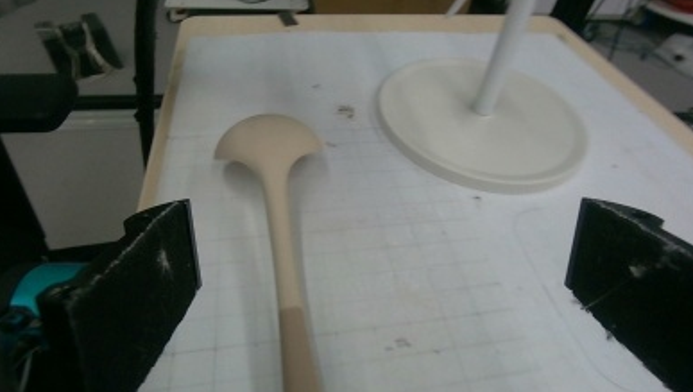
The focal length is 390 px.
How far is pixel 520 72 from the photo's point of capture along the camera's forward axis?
1.479 ft

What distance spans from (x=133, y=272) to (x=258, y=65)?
1.371 feet

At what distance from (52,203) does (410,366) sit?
3.998 feet

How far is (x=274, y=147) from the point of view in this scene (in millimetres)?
276

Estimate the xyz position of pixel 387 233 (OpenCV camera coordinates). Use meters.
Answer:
(0.031, 0.028, 0.294)

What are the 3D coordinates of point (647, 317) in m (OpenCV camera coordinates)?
(0.056, 0.023, 0.072)

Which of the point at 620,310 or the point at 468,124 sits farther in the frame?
the point at 468,124

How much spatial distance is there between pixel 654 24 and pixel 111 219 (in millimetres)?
2853

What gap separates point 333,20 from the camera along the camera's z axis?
543 millimetres

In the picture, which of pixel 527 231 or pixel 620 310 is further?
pixel 527 231

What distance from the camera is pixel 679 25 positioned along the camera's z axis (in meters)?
2.161

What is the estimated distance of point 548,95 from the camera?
1.386 ft

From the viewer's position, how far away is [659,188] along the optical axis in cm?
35.5

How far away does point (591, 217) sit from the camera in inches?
3.36

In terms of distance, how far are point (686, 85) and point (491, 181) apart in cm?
220.5

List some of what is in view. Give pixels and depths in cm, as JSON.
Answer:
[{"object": "ladle", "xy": [278, 219], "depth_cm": 25.0}]

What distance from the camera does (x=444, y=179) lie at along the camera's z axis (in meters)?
0.339

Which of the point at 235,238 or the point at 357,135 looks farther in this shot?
the point at 357,135
